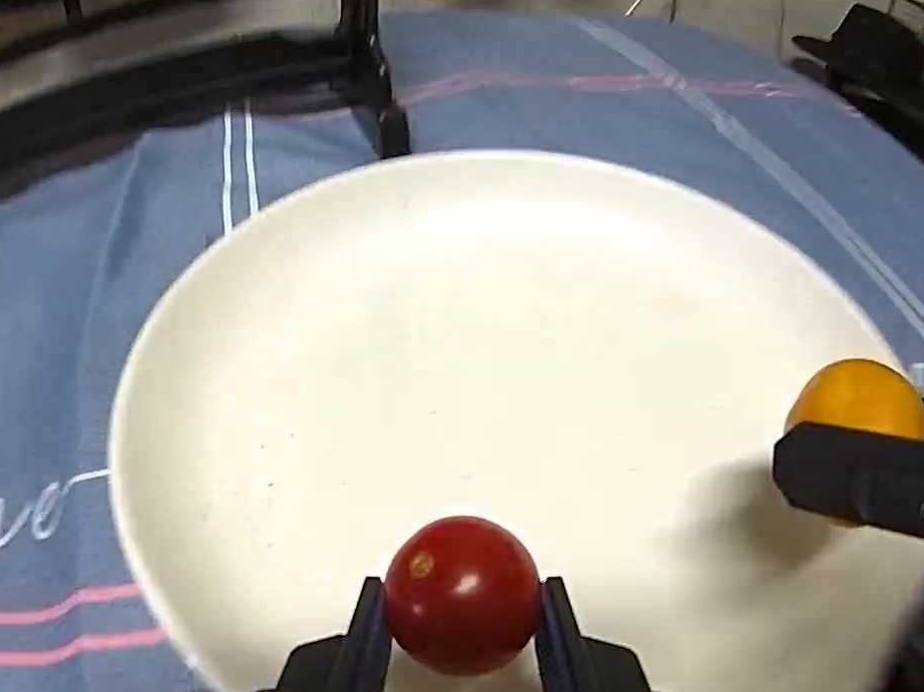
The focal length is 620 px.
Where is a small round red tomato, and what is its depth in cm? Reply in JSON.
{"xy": [462, 585], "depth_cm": 10.5}
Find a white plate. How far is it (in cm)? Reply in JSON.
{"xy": [562, 350], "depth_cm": 21.6}
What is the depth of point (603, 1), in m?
0.878
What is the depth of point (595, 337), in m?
0.220
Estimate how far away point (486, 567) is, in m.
0.107
